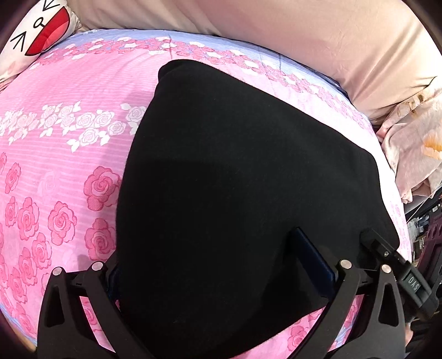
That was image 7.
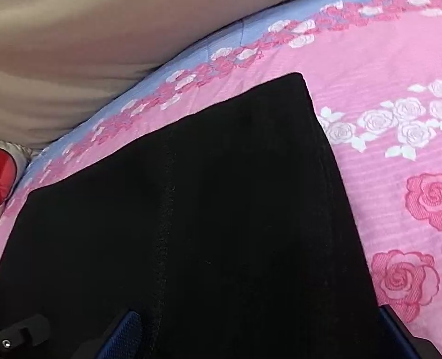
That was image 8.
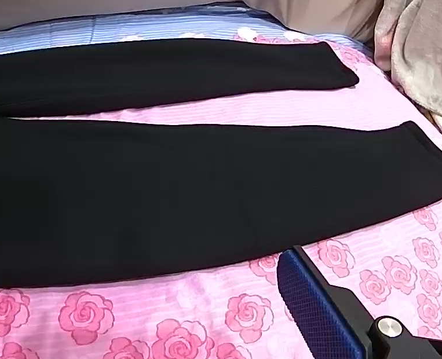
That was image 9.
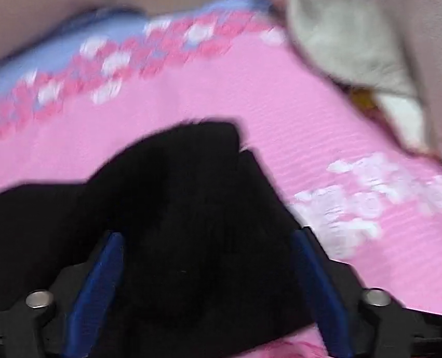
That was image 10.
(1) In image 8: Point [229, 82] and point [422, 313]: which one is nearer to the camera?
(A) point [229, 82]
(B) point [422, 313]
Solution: (B)
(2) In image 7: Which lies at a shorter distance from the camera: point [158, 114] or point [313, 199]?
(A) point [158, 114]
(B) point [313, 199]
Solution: (A)
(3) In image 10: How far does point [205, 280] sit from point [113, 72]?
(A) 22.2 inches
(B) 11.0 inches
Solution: (B)
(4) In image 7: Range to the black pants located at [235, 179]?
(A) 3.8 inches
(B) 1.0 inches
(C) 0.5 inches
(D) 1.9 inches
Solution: (A)
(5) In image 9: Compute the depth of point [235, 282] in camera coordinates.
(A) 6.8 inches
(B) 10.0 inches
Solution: (B)
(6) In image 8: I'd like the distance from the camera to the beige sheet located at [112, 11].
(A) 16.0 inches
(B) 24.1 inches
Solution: (A)
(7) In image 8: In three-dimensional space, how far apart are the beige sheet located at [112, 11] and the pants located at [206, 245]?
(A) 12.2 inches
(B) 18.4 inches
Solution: (B)
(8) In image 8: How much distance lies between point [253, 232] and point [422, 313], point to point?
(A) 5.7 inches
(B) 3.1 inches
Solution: (B)
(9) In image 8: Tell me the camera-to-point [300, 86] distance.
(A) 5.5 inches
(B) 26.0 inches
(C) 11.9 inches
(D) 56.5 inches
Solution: (A)
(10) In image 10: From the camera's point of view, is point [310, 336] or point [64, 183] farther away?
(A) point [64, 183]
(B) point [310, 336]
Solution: (A)
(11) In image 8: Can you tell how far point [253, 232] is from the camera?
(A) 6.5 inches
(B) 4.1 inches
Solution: (B)
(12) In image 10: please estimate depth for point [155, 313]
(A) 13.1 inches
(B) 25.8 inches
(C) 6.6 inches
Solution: (C)
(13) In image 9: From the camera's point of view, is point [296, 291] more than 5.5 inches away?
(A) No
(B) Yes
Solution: (A)
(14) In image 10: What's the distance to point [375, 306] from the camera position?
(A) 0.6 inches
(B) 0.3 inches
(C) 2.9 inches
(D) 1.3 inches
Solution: (C)
